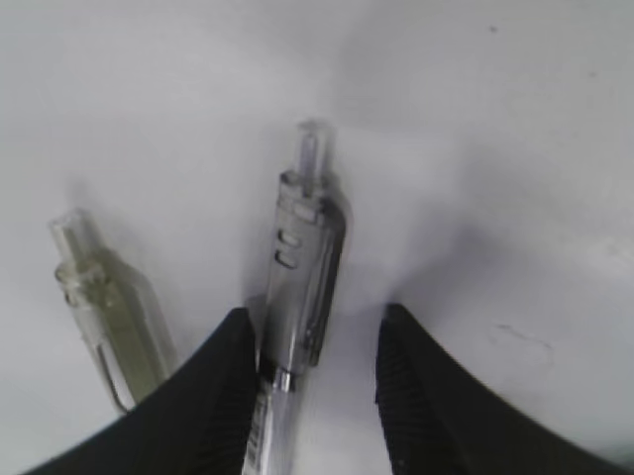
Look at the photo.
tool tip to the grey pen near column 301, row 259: 0.025 meters.
